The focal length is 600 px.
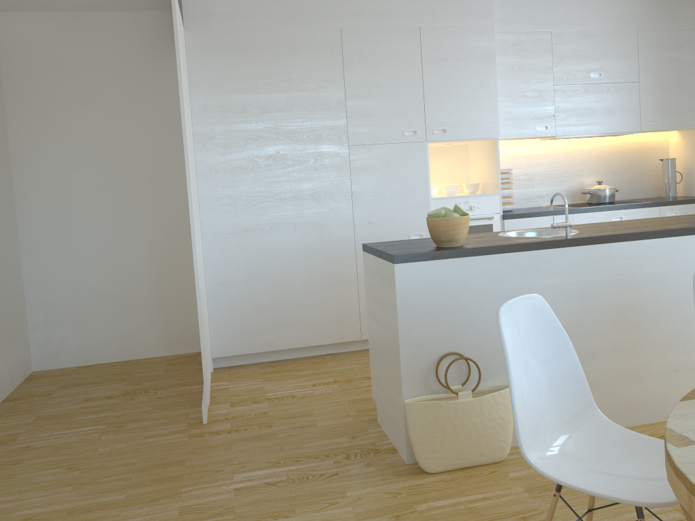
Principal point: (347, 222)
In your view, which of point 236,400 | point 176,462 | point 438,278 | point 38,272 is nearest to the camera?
point 438,278

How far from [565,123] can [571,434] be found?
3669mm

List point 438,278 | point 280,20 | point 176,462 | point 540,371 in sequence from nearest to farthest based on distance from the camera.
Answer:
point 540,371 < point 438,278 < point 176,462 < point 280,20

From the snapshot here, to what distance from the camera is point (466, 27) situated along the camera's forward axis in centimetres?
455

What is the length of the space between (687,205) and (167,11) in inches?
178

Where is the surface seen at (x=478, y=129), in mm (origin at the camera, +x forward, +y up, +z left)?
(4610, 717, -1008)

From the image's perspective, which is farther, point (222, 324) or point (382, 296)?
point (222, 324)

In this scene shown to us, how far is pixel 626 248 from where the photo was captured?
288 cm

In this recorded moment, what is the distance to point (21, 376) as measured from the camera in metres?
4.35

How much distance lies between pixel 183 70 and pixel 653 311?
9.35ft

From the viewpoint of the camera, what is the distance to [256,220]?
4.29 m

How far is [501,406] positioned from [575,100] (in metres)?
3.21

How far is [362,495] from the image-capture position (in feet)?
8.08

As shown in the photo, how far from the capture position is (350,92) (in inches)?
173

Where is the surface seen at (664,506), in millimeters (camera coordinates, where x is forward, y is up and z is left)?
(1416, -669, -746)

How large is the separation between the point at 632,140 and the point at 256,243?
364 centimetres

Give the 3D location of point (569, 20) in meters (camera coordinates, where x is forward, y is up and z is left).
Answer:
(4.94, 1.66, -1.82)

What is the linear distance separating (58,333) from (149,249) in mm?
934

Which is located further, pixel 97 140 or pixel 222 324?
pixel 97 140

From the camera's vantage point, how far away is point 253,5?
4.21 metres

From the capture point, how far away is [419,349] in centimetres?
269

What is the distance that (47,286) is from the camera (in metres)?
4.59

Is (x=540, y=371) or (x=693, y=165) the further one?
(x=693, y=165)
